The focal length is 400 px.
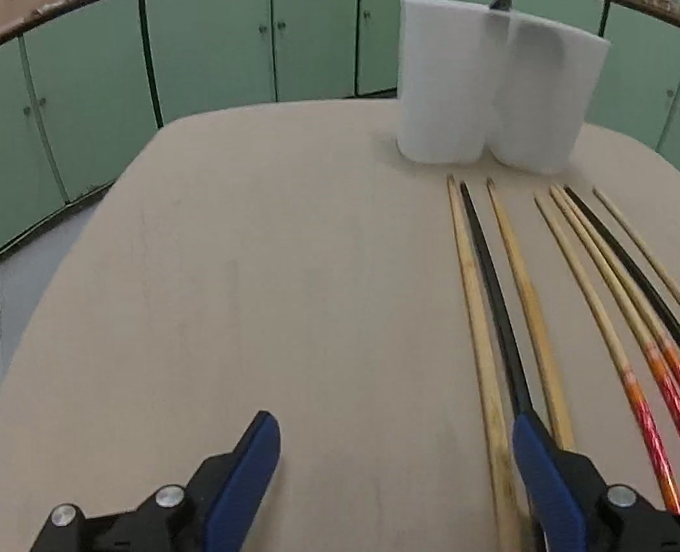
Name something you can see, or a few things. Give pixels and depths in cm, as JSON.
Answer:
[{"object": "white holder", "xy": [497, 93], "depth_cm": 25.0}]

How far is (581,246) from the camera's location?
0.212 meters

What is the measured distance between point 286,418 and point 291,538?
1.78 inches

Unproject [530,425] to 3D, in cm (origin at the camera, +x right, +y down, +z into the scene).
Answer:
(5.1, 4.0, 9.3)

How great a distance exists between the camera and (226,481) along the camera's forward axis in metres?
0.080

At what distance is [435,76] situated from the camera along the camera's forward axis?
0.238 metres

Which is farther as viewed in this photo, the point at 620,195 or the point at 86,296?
the point at 620,195

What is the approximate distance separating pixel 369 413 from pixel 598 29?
171.3 cm

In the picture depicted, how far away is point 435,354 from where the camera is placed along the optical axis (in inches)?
6.29

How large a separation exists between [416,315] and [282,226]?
9.9 cm

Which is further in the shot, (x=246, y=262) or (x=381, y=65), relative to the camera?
(x=381, y=65)

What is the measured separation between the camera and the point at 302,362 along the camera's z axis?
0.160 metres

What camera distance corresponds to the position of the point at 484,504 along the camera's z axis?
11.0 centimetres

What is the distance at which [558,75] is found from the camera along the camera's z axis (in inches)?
8.80

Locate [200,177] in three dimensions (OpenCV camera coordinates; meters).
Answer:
(-0.107, -0.076, 0.287)

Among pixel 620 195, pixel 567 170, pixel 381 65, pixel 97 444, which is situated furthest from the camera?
pixel 381 65

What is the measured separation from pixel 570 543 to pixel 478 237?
18.0 centimetres

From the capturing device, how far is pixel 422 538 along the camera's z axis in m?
0.104
